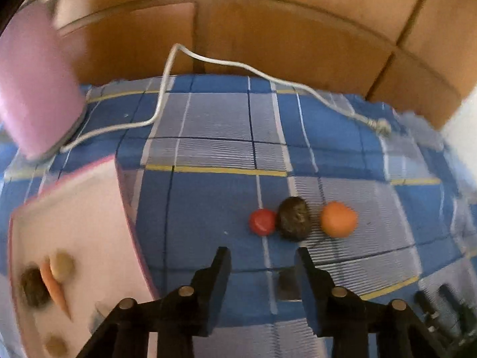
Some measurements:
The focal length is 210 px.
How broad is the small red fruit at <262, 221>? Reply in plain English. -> For the small red fruit at <262, 221>, the width is 0.025 m.
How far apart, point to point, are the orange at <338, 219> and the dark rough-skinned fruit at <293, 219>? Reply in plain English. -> The dark rough-skinned fruit at <293, 219> lies at a distance from the orange of about 0.049 m.
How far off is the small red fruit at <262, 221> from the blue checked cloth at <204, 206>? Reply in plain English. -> The small red fruit at <262, 221> lies at a distance from the blue checked cloth of about 0.061 m.
